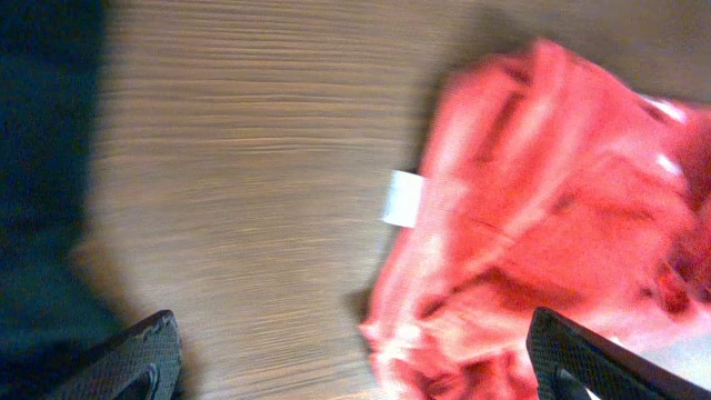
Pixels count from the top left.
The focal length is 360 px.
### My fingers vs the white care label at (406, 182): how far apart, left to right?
My estimate is 3.1 cm to the right.

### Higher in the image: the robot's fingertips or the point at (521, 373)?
The robot's fingertips are higher in the image.

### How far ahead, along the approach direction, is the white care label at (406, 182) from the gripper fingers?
It's 13.8 cm.

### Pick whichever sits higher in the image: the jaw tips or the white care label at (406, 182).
The white care label at (406, 182) is higher in the image.

